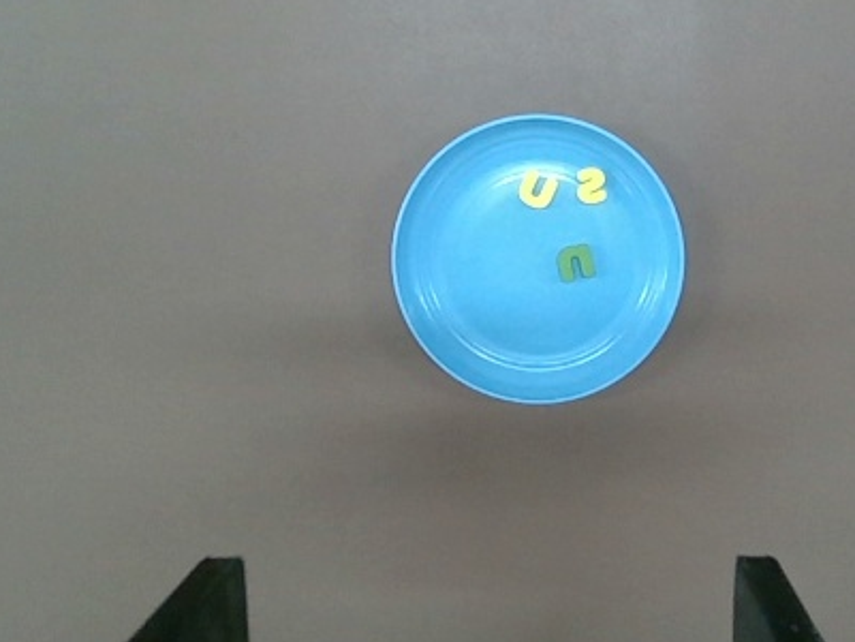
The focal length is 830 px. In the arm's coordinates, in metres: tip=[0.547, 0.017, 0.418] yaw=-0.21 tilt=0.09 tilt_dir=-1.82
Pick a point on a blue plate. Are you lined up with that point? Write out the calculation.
Blue plate: pixel (535, 247)
Where the gripper would land: (532, 246)
Error right in the image ≈ 0.002 m
Error up in the image ≈ 0.000 m
Image right, in the arm's axes = (cos(yaw), sin(yaw)) = (cos(-0.21), sin(-0.21)) = (0.978, -0.208)
Image up, in the arm's axes = (-sin(yaw), cos(yaw)) = (0.208, 0.978)
Move = error right × image right + error up × image up = 0.002 × (0.978, -0.208) + 0.000 × (0.208, 0.978) = (0.002, 0.000) m
Target = tip + move = (0.547, 0.017) + (0.002, 0.000) = (0.549, 0.017) m
Length of the move = √(0.002² + 0.000²) = 0.002 m
Lined up (within 0.02 m)? 0.002 < 0.02, so yes
